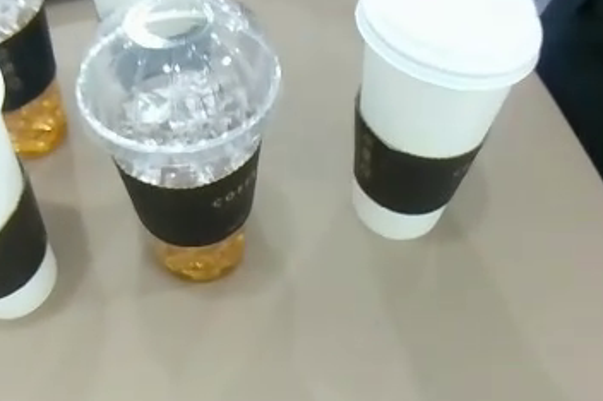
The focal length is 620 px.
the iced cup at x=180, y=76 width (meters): 0.078
